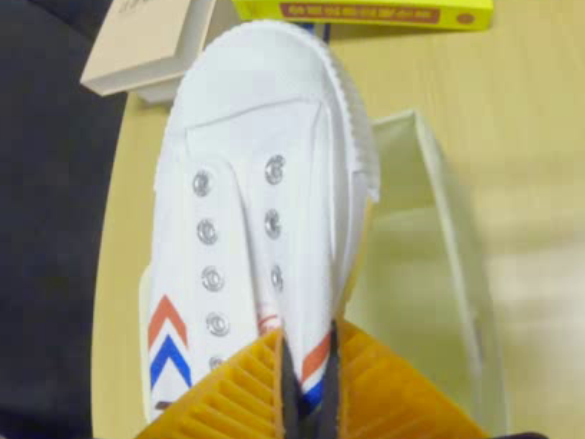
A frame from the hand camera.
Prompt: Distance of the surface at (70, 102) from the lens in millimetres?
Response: 853 millimetres.

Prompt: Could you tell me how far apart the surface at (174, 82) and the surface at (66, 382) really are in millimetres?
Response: 835 millimetres.

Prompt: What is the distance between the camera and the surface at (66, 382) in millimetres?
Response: 897 millimetres.

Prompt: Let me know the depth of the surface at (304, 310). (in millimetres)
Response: 136 millimetres.

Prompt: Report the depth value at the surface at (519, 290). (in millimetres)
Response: 346 millimetres.

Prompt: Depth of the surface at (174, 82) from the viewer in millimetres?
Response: 471 millimetres.

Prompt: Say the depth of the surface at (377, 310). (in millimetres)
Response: 390 millimetres.

